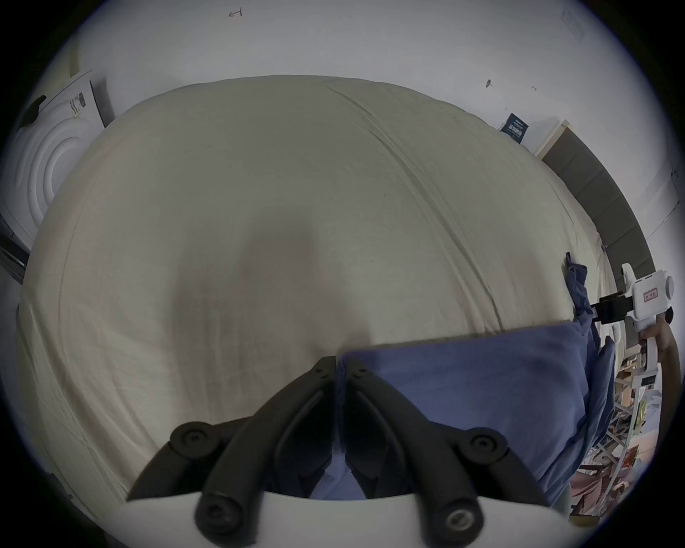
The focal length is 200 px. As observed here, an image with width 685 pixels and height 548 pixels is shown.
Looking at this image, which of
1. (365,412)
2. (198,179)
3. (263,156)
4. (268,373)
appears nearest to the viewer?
(365,412)

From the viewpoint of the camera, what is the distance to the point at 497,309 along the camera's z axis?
6.02 inches

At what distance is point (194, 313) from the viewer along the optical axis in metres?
0.110

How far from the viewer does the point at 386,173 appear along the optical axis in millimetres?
199

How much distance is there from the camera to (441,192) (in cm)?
20.5

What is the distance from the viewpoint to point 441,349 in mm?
130

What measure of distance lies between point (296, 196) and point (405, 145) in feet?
0.619

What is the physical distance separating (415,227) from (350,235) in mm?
63

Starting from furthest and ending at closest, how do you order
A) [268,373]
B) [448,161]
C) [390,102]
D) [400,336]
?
[390,102]
[448,161]
[400,336]
[268,373]

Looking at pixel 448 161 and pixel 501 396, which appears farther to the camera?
pixel 448 161

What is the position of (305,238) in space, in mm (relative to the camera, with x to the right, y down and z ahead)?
(-28, -27, 147)

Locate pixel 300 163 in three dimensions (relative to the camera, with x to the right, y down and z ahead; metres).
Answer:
(-0.044, -0.114, 0.184)

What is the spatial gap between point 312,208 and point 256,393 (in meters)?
0.142

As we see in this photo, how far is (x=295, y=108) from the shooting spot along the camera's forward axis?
9.85 inches

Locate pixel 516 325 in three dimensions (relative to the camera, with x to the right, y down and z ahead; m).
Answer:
(0.174, 0.050, 0.150)

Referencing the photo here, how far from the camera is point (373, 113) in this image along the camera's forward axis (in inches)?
11.09

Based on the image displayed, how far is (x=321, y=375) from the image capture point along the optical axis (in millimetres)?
86

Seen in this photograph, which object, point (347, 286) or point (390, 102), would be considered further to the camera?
point (390, 102)

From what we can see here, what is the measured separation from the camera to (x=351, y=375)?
8.5 centimetres

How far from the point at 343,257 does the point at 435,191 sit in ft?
0.473

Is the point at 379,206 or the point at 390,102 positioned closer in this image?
the point at 379,206

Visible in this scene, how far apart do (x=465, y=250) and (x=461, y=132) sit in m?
0.385

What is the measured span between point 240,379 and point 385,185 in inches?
8.06
